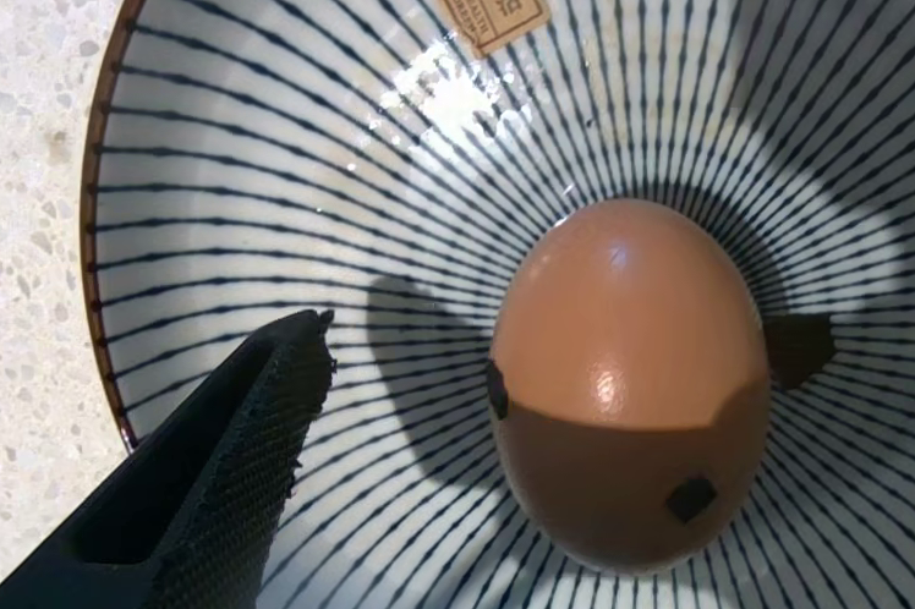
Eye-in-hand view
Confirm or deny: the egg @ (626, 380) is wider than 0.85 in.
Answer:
yes
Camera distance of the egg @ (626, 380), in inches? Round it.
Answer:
about 4 in
